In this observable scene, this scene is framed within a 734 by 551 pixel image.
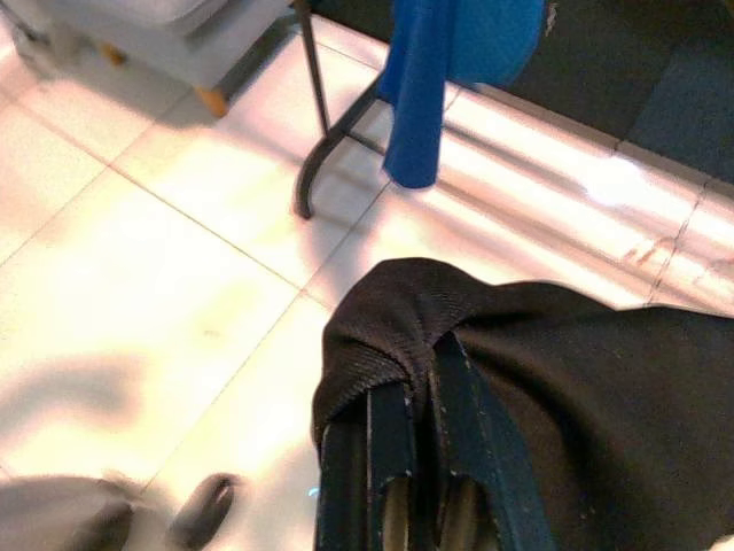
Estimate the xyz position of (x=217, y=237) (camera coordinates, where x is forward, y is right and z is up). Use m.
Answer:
(0.976, -0.329, 0.064)

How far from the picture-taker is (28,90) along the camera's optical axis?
3.888 feet

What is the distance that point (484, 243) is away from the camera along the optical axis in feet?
2.96

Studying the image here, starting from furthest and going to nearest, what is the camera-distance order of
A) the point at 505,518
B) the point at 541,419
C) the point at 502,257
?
the point at 502,257
the point at 541,419
the point at 505,518

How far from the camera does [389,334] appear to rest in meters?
0.09

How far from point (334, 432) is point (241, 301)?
0.88 m

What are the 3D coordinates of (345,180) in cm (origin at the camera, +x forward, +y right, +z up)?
(99.6, -5.6, 18.7)

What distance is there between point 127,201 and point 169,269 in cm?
21.1

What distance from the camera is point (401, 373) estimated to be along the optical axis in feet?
0.27

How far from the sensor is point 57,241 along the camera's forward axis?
1.00 metres

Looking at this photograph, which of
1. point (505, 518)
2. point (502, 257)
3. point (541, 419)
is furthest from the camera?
point (502, 257)

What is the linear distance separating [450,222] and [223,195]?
49.8 centimetres

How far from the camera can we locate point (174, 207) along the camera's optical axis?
1.01 metres

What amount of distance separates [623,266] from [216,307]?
789mm

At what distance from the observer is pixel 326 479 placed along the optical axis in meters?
0.07

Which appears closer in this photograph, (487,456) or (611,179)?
(487,456)

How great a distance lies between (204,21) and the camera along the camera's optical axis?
0.78m

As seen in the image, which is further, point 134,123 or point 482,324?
point 134,123

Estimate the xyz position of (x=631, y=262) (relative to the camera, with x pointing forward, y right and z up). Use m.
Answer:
(0.854, 0.484, 0.009)

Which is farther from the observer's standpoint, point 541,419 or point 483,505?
point 541,419

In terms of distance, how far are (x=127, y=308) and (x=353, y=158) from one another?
56.9cm

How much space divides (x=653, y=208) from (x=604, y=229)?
0.10 metres

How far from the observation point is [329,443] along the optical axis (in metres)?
0.07
